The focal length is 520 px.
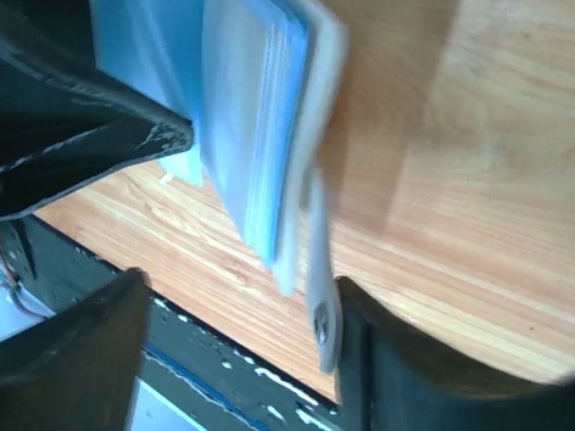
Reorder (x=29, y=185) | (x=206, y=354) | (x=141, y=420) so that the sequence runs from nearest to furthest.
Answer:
1. (x=29, y=185)
2. (x=206, y=354)
3. (x=141, y=420)

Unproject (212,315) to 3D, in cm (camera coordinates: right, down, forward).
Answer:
(-4.7, 6.3, 32.4)

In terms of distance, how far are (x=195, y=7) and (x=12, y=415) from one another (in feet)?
0.523

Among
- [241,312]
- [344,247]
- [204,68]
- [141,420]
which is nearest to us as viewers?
[204,68]

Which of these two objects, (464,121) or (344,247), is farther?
(344,247)

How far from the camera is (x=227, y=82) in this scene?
189 millimetres

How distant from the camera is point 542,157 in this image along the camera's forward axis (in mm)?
156

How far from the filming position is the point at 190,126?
201mm

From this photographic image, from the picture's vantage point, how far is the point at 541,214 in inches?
6.49

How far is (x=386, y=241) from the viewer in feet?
0.682

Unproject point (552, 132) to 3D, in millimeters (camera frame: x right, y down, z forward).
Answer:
(75, -24, 151)

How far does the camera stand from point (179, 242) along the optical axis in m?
0.306

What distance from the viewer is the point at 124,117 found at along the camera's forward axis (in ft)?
0.592

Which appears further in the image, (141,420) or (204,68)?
(141,420)

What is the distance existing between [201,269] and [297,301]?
70 millimetres

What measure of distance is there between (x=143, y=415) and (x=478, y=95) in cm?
45.3

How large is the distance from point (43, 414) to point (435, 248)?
15.1 centimetres

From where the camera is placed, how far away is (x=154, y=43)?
195 millimetres

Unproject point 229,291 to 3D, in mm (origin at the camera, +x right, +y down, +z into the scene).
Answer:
(-34, 44, 298)

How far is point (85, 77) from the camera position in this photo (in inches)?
6.21

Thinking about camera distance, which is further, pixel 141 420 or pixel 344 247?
pixel 141 420

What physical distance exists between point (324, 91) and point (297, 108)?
14 mm

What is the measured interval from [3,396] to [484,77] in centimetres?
14.5
